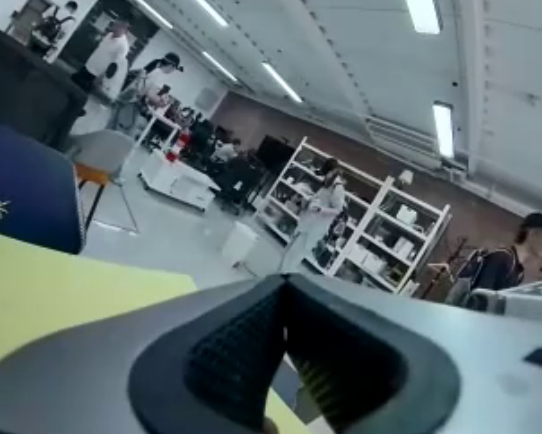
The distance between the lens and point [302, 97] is 14.5ft.
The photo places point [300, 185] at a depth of 14.4ft.
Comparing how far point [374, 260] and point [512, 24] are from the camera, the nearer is point [512, 24].
